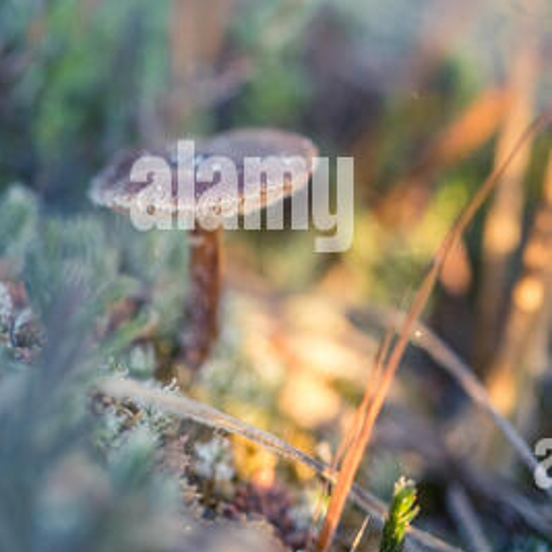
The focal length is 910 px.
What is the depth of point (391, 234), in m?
0.22
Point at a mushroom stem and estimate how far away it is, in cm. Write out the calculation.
Pixel: (203, 294)
Endpoints: (197, 369), (207, 230)
Size in the image = sqrt((207 - 197)**2 + (369 - 230)**2) = 139 px
Physical size ~ 2.5 cm
Depth = focal length * physical size / size in the image = 910 * 2.5 / 139 = 16.4 cm
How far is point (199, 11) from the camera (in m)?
0.22
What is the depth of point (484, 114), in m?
0.20
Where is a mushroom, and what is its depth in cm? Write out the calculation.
Pixel: (205, 203)
Endpoints: (182, 358), (251, 129)
Size in the image = sqrt((251 - 182)**2 + (358 - 129)**2) = 239 px
Physical size ~ 3.7 cm
Depth = focal length * physical size / size in the image = 910 * 3.7 / 239 = 14.1 cm
